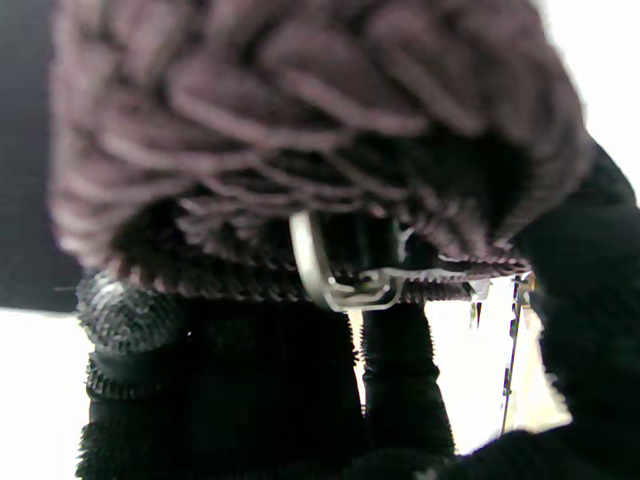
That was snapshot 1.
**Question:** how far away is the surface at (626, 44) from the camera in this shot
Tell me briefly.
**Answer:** Approximately 15.6 centimeters.

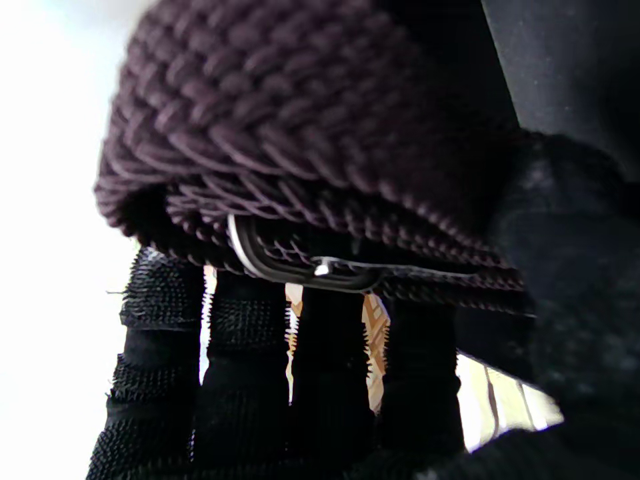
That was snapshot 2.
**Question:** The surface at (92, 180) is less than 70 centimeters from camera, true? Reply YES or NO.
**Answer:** YES

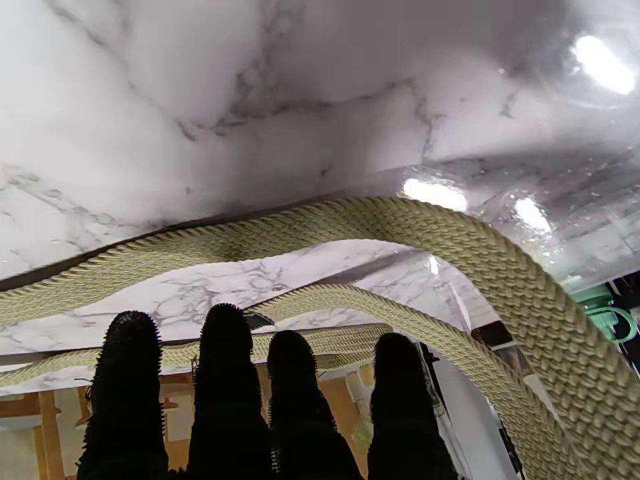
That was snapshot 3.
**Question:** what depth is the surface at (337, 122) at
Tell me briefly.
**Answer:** Depth: 12.5 centimeters.

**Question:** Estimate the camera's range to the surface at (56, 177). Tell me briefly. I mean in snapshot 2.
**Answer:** Looks like 33.4 centimeters.

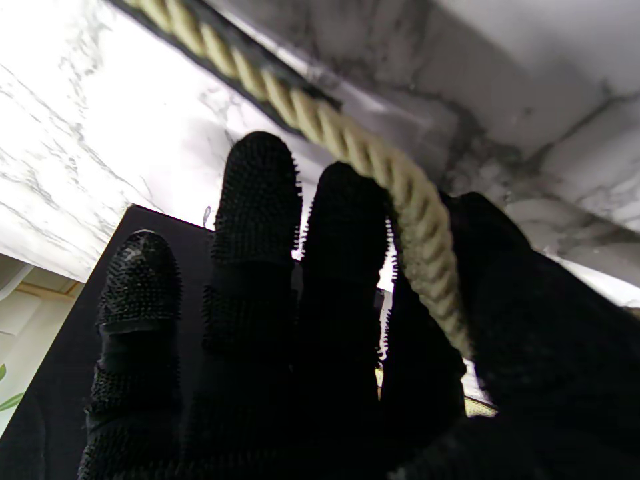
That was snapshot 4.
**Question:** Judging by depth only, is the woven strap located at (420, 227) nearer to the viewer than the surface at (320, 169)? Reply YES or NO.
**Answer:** YES

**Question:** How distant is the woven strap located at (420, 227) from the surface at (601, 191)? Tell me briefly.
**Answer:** About 5.3 centimeters, straight-line.

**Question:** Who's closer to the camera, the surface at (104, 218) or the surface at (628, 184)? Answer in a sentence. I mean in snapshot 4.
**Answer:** The surface at (628, 184) is nearer the lens.

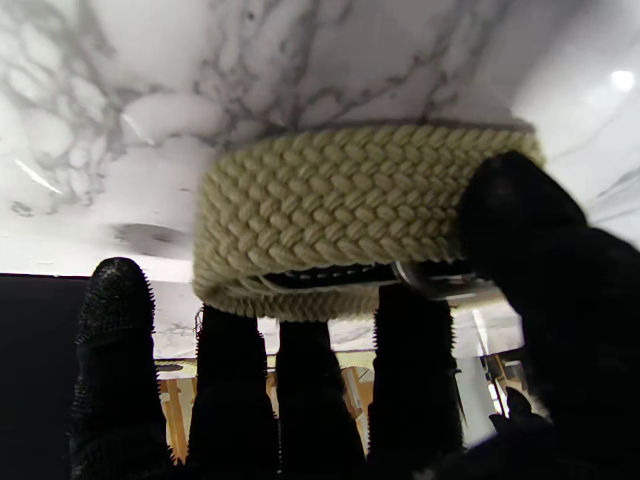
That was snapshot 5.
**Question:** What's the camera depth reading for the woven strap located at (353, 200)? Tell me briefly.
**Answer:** Somewhere near 8.2 centimeters.

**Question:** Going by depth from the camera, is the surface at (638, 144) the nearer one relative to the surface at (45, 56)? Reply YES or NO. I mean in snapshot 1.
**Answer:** NO

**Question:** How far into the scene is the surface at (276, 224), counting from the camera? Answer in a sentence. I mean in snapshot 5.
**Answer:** It's 8.3 centimeters away.

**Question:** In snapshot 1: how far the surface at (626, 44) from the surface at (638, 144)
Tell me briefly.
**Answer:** Best guess: 11.5 centimeters.

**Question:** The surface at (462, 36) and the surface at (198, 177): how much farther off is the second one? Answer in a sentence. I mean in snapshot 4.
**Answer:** My estimate is 7.6 centimeters.

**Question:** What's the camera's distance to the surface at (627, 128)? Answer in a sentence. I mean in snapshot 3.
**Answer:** It's about 17.8 centimeters away.

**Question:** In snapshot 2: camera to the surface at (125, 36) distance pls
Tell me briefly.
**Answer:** About 34.7 centimeters.

